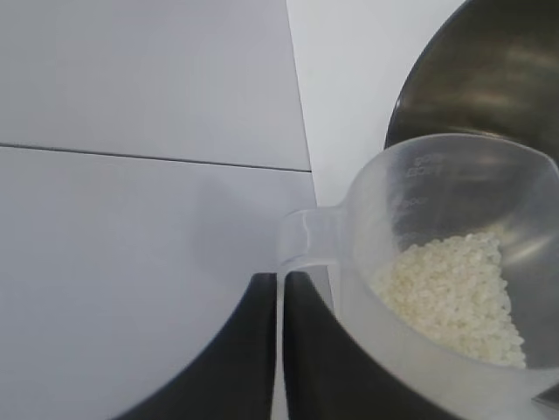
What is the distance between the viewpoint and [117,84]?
45.5 cm

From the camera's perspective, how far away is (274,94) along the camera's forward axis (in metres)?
0.588

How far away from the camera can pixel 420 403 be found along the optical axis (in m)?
0.065

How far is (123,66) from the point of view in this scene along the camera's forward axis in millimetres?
466

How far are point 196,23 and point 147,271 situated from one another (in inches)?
12.11

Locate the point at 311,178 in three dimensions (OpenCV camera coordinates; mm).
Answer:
(33, -26, 575)

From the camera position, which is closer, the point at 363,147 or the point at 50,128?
the point at 50,128

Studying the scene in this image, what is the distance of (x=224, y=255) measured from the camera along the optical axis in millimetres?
467

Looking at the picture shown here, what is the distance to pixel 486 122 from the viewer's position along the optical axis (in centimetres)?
31.6

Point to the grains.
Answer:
(454,298)

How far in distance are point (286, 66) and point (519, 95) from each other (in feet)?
1.206

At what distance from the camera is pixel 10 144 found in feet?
1.240

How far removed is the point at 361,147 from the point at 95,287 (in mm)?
297

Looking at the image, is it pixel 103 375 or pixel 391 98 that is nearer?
pixel 103 375

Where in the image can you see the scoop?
(441, 254)

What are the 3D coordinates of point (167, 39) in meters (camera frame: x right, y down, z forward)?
(-0.133, -0.178, 0.511)

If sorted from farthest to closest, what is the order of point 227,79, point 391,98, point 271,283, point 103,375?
point 227,79
point 391,98
point 103,375
point 271,283

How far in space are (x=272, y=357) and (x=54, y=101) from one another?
40.1 cm

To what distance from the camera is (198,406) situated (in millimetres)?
63
